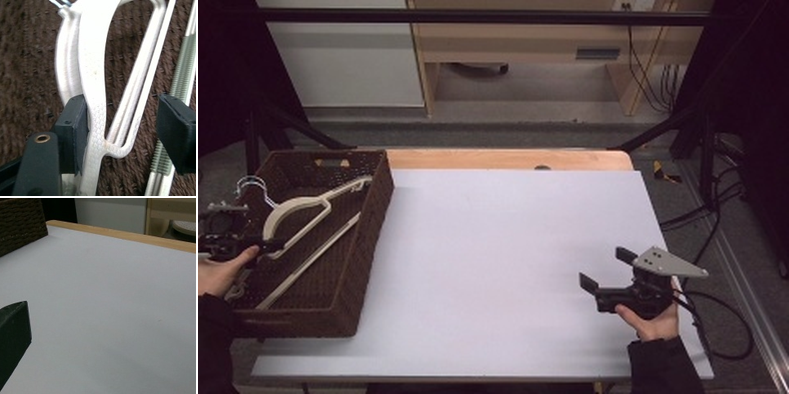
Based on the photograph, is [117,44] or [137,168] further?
[117,44]

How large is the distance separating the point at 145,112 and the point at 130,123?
0.05 m

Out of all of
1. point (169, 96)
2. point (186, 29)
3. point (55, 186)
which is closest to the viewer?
point (55, 186)

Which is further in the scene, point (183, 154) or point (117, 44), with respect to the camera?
point (117, 44)

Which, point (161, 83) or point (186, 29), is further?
point (186, 29)

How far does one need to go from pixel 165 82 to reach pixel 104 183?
0.12 meters

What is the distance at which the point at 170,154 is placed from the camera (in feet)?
0.28

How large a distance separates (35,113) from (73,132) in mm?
116

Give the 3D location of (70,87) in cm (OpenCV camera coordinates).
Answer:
(-1.5, -0.6, 10.2)

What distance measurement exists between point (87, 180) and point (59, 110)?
0.10 m

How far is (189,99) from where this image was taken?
183mm

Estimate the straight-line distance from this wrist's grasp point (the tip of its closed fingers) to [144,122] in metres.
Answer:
0.07

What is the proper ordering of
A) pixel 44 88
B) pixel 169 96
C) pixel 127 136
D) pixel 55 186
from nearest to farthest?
pixel 55 186
pixel 169 96
pixel 127 136
pixel 44 88

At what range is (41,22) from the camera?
214mm

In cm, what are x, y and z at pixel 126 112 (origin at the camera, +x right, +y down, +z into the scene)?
(2.3, 1.1, 13.8)

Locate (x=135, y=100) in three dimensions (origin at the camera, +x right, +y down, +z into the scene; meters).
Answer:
(0.030, 0.002, 0.141)

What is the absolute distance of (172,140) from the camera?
8.2 centimetres

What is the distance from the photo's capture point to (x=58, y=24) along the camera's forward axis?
0.698 ft

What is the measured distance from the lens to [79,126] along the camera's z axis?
78 mm

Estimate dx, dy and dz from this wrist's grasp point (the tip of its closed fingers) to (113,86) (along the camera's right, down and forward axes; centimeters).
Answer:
(0.3, -2.0, 7.7)

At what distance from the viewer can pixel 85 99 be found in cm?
9.7

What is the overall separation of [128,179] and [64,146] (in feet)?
0.36

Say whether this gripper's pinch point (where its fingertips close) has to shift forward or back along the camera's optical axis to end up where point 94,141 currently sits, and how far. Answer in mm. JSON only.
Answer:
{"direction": "back", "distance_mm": 20}

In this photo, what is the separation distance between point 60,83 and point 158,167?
121 millimetres

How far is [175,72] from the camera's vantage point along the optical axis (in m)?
0.20

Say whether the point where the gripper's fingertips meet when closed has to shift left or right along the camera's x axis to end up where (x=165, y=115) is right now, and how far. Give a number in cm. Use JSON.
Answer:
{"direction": "right", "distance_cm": 2.0}

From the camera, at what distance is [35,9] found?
0.22m
